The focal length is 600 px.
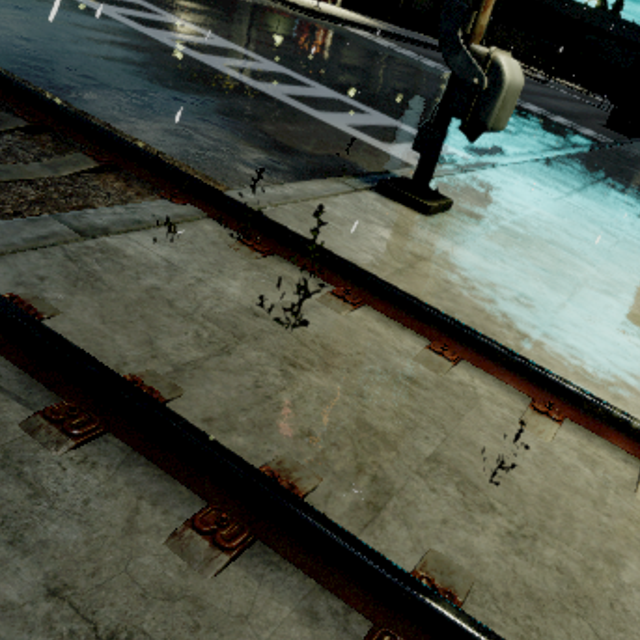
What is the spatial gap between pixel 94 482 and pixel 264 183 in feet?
15.7

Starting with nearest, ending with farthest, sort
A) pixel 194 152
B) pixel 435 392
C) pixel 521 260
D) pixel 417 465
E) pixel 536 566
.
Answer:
pixel 536 566
pixel 417 465
pixel 435 392
pixel 521 260
pixel 194 152

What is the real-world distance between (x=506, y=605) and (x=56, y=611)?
1599mm

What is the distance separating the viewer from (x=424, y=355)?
151 inches

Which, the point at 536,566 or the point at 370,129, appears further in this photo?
the point at 370,129

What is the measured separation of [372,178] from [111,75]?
13.1 feet

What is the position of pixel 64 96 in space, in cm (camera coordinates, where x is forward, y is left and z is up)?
(729, 271, 244)

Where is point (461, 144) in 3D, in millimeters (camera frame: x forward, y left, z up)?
(12650, -3122, 3737)

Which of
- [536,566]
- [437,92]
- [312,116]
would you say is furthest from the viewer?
[437,92]

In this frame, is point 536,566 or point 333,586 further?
point 536,566

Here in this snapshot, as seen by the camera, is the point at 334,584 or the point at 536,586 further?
the point at 536,586

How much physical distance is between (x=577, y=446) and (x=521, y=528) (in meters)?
0.96

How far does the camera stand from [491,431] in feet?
10.8

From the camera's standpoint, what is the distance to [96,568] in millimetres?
2084

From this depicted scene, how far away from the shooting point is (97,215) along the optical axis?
4287 mm

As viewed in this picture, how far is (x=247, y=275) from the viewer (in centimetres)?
417

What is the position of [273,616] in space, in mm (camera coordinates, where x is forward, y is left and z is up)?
(2047, 143, -1017)

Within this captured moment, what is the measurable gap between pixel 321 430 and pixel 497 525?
0.96 m

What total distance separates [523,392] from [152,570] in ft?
8.19

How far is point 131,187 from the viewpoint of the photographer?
16.6 feet

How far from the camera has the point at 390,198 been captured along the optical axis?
6.68m

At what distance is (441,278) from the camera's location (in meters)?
5.09

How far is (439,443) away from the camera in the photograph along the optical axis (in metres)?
3.09
